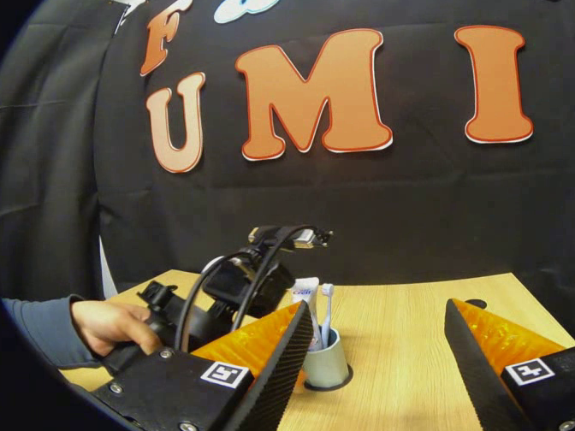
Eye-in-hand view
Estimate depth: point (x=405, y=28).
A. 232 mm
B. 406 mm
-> B
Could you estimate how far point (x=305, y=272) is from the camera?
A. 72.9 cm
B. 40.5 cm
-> A
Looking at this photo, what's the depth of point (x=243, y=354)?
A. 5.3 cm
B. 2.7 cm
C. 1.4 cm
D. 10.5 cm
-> D
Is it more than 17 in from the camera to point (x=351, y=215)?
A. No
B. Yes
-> B
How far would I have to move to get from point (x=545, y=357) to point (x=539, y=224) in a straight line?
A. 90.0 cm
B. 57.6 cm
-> B
